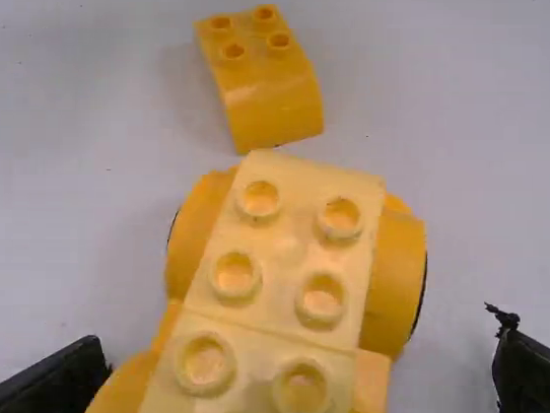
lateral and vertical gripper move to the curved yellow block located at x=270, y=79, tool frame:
left by 0.009 m, up by 0.055 m
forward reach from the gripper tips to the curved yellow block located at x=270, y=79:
0.061 m
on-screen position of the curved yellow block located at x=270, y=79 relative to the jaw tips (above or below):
above
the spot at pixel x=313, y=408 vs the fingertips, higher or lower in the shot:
lower
